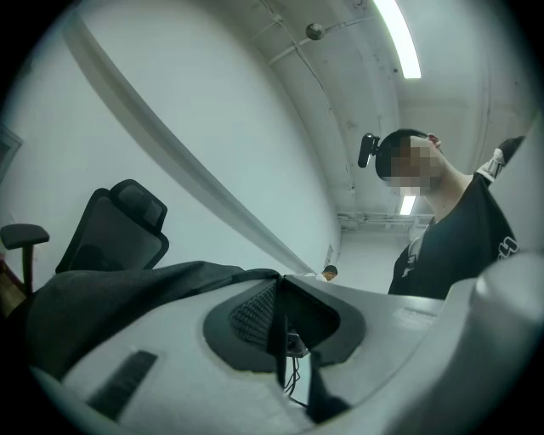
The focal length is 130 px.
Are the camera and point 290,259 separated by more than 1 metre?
yes
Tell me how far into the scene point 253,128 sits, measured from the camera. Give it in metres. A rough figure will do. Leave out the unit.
1.03
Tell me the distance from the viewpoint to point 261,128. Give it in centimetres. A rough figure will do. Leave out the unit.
110
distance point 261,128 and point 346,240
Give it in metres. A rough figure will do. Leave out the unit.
3.59
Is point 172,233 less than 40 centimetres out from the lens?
no
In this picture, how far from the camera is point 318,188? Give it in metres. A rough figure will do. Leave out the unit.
2.15
